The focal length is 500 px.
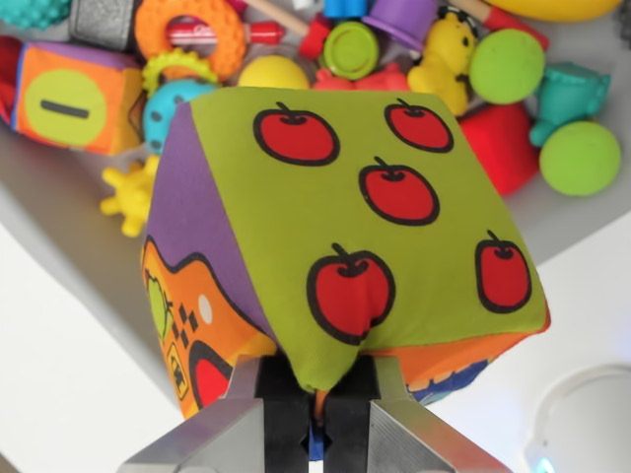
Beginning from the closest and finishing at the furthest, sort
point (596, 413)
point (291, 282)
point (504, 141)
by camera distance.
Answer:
point (291, 282) < point (504, 141) < point (596, 413)

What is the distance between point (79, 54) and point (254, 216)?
1.170 feet

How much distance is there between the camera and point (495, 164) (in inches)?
16.98

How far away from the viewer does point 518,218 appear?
0.459m

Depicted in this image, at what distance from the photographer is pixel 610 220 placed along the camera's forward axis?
16.96 inches

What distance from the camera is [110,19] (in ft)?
1.401

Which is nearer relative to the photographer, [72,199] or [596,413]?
[72,199]

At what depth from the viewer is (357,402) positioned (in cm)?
9.3

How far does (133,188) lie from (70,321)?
19.9cm

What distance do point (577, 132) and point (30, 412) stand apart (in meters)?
0.639

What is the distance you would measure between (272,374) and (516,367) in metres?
0.520

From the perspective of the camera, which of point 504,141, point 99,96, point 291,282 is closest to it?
point 291,282

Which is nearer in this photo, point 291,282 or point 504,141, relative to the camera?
point 291,282

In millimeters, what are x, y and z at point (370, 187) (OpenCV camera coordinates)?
(12, -13, 123)

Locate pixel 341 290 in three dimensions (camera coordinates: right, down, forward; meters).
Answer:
(0.004, 0.011, 0.102)

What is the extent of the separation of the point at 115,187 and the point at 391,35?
0.277 meters

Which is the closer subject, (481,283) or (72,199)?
(481,283)

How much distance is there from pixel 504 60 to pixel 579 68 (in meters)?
0.080

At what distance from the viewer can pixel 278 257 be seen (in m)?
0.104

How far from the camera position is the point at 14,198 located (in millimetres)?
398

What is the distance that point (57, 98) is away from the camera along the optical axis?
1.305 ft

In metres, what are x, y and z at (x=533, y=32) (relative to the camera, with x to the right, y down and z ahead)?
(0.184, -0.180, 0.439)

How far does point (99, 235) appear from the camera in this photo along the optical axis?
451 millimetres
